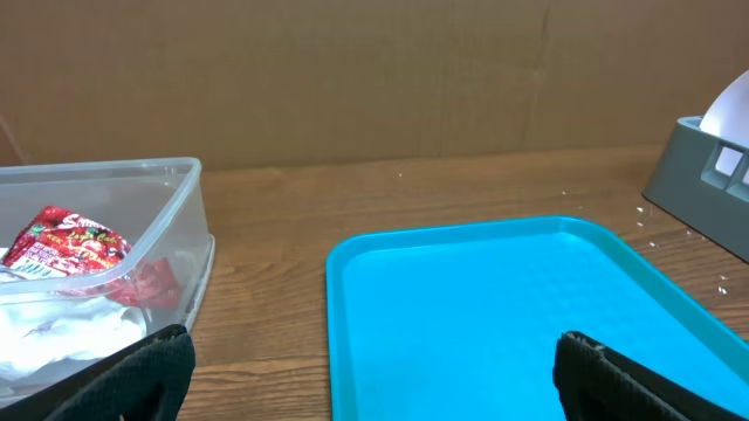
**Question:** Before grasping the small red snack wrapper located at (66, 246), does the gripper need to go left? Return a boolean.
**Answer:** True

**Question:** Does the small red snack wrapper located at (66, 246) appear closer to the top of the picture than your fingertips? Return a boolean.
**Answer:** True.

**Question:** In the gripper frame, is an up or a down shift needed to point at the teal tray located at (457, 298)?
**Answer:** Down.

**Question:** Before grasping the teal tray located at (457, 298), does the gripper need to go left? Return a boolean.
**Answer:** False

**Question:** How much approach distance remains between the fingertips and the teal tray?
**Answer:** 202 mm.

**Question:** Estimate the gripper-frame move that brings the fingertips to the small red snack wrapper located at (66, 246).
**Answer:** Left 255 mm, down 89 mm and forward 194 mm.

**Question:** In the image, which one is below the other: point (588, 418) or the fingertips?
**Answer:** Point (588, 418).

